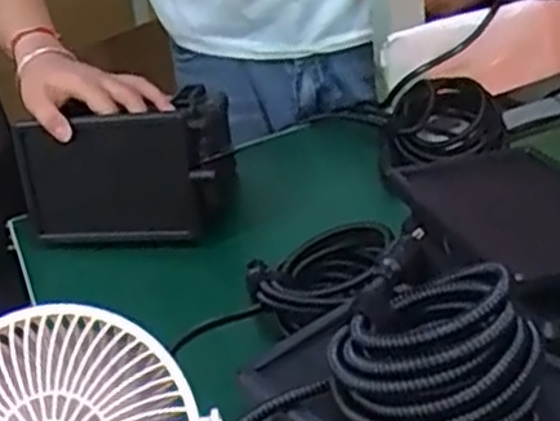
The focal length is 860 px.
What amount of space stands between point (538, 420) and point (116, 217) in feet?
1.57

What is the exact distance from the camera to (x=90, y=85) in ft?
2.44

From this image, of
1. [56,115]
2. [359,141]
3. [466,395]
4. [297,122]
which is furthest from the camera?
[297,122]

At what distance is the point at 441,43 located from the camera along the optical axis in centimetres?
85.7

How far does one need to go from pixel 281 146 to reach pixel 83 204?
0.24 m

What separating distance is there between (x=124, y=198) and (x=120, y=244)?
4.5 centimetres

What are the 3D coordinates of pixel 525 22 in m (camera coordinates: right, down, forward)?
(0.253, -0.193, 0.880)

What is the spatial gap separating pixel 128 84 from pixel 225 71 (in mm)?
226

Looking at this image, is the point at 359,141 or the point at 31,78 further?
the point at 359,141

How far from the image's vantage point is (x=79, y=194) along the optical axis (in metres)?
0.77

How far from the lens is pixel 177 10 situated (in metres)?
0.99

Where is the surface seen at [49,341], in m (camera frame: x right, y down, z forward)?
(-0.127, 0.072, 0.476)

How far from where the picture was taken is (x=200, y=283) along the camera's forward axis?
77.4 cm

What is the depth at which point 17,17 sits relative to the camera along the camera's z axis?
1089 mm

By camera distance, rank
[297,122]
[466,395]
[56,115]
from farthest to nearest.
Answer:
[297,122], [56,115], [466,395]

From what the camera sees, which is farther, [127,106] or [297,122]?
[297,122]

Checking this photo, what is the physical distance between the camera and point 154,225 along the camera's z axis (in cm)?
77.1

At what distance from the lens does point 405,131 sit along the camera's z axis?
2.736 feet

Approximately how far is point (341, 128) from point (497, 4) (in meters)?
0.20

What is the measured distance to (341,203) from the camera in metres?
0.81

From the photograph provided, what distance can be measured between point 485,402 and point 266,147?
0.59 m

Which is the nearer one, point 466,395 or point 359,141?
point 466,395

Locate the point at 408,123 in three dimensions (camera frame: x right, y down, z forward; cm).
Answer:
(12.5, -8.5, 83.5)
